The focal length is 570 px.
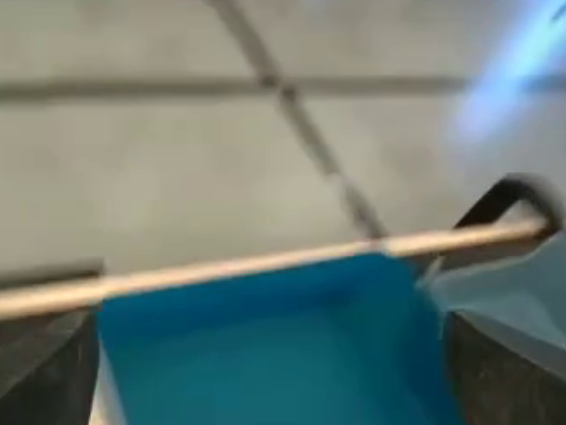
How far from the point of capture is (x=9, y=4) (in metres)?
1.984

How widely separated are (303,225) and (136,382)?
139.5 cm

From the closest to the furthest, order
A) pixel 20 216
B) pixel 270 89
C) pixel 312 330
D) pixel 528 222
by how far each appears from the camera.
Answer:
pixel 312 330 → pixel 528 222 → pixel 20 216 → pixel 270 89

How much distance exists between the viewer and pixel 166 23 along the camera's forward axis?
2.257 metres

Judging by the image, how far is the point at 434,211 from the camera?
206.1 centimetres

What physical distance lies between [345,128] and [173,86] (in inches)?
26.51

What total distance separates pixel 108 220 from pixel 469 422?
4.883 ft

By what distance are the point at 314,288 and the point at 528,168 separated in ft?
7.467

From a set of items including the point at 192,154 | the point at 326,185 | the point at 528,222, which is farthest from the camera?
the point at 326,185

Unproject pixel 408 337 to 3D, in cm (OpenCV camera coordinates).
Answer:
(9.9, 10.0, 46.1)

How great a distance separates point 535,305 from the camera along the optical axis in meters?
0.578

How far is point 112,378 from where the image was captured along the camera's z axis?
1.209 ft

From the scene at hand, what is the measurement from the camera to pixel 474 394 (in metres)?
0.098

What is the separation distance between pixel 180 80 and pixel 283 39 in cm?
65.6

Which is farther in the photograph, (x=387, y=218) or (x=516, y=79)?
(x=516, y=79)

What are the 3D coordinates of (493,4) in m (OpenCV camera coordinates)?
(1.268, -1.267, 3.665)

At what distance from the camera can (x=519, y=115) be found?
2.782 m

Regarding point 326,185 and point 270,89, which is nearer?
point 326,185

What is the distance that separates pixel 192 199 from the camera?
166.4cm

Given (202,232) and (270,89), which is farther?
(270,89)

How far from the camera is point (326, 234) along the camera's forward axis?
5.837 feet

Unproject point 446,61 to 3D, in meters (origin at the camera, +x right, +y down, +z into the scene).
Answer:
(0.785, -0.733, 2.899)

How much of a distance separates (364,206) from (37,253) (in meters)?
1.064
